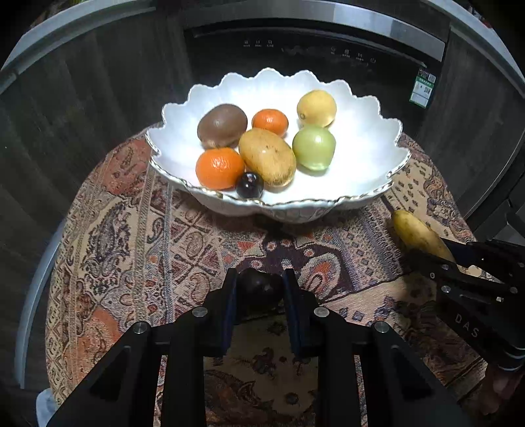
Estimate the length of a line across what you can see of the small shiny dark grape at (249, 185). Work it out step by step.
Actual span ≈ 2.5 cm
Edges: (236, 185), (263, 185)
Span in pixels = 263 - 236 = 27 px
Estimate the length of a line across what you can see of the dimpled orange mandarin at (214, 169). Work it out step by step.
Actual span ≈ 4.7 cm
Edges: (195, 172), (244, 166)
Span in pixels = √((244 - 195)² + (172 - 166)²) = 49 px
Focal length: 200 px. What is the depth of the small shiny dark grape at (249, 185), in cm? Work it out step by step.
Distance = focal length · actual span / span in pixels = 200 · 2.5 / 27 = 18.5 cm
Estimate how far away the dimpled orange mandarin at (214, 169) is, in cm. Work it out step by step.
Distance = focal length · actual span / span in pixels = 200 · 4.7 / 49 = 19.2 cm
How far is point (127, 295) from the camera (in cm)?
14.8
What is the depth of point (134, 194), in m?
0.216
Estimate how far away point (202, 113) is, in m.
0.243
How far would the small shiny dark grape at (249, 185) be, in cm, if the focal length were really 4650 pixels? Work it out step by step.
Distance = focal length · actual span / span in pixels = 4650 · 2.5 / 27 = 430.6 cm
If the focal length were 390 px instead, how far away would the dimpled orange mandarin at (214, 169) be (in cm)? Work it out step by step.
Distance = focal length · actual span / span in pixels = 390 · 4.7 / 49 = 37.4 cm
